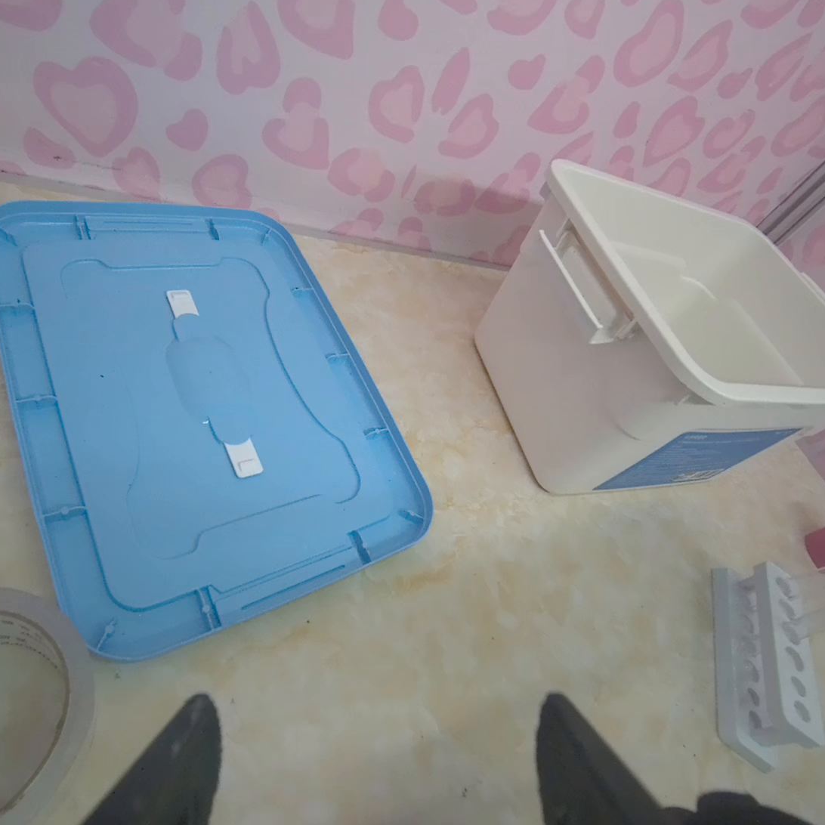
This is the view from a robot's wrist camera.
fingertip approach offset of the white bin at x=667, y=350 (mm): 243
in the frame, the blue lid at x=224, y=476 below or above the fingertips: above
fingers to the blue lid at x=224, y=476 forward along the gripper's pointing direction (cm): 23.1
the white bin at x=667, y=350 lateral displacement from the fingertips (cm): 18.9 right
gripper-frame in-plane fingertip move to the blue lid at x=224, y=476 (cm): 9.7 left and 8.9 down
